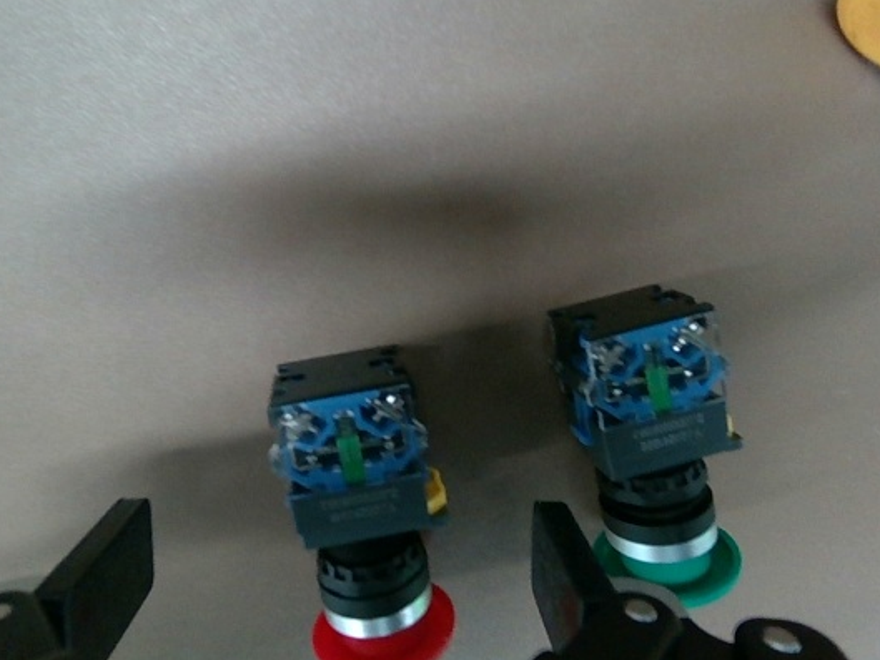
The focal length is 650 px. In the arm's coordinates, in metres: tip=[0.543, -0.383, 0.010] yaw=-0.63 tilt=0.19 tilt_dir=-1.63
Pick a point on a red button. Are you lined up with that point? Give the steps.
Red button: pixel (383, 634)
Where the gripper would land: (344, 515)
Error right in the image ≈ 0.009 m
Error up in the image ≈ -0.031 m
Image right, in the arm's axes = (cos(yaw), sin(yaw)) = (cos(-0.63), sin(-0.63)) = (0.808, -0.589)
Image up, in the arm's axes = (-sin(yaw), cos(yaw)) = (0.589, 0.808)
Move = error right × image right + error up × image up = 0.009 × (0.808, -0.589) + (-0.031) × (0.589, 0.808) = (-0.011, -0.030) m
Target = tip + move = (0.543, -0.383) + (-0.011, -0.030) = (0.532, -0.413) m
Distance to move = √((-0.011)² + (-0.030)²) = 0.032 m
Lined up (within 0.02 m)? 0.032 ≥ 0.02, so no
